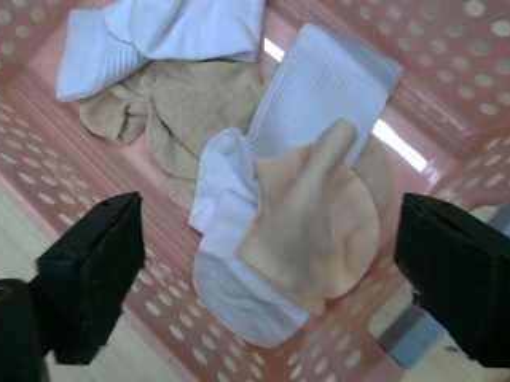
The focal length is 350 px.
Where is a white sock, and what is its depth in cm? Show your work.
Location: (184, 29)
Opposite edges: (131, 31), (260, 31)
Size in pixels = 260 - 131 = 129 px
Physical size ≈ 8.0 cm
Distance from the camera = focal length * physical size / size in pixels = 350 * 8.0 / 129 = 21.7 cm
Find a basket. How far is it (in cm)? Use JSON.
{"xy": [477, 131], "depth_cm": 20.8}
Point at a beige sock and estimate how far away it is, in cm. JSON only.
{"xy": [308, 245], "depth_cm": 16.2}
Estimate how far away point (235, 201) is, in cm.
20.7
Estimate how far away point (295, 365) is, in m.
0.186
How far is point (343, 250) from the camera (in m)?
0.201
